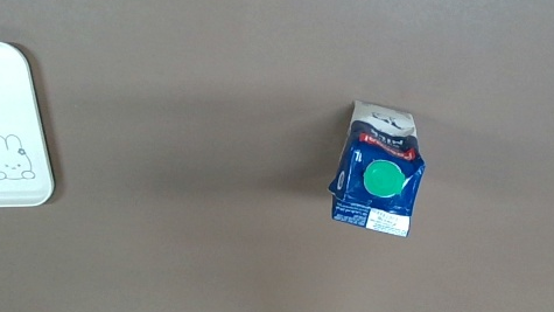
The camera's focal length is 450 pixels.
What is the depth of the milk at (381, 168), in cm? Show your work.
Real span: about 7.3 cm
Edges: (341, 158), (420, 179)
Span in pixels = sqrt((420 - 341)^2 + (179 - 158)^2) = 82 px
Distance = focal length * real span / span in pixels = 450 * 7.3 / 82 = 40.1 cm
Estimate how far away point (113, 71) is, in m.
0.58
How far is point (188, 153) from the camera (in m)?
0.60
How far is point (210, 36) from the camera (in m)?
0.56
